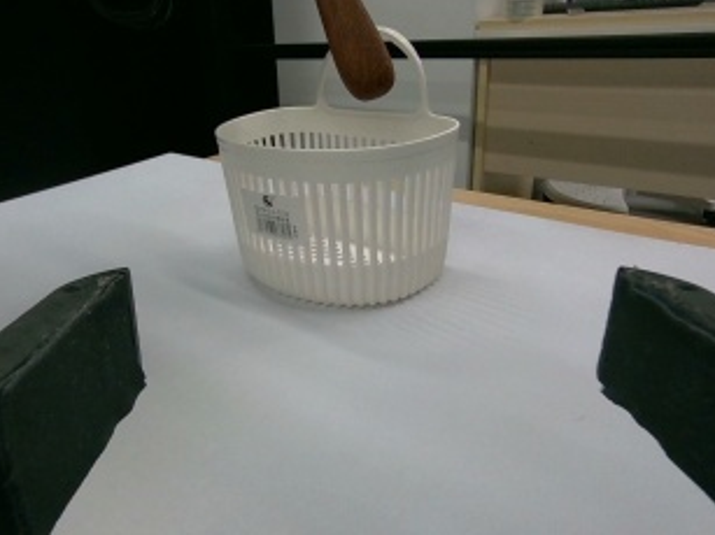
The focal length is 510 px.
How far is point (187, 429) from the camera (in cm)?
22.9
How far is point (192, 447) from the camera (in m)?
0.218
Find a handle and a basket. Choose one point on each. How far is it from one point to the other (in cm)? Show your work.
Handle: at (352, 29), depth ~ 26.5 cm
Basket: at (338, 203), depth ~ 27.8 cm
Difference in the image plane ~ 9.1 cm
Depth difference = 27.8 - 26.5 = 1.3 cm
Distance = sqrt(difference in the image plane**2 + depth difference**2) = sqrt(9.1**2 + 1.3**2) = 9.2 cm
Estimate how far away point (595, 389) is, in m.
0.235
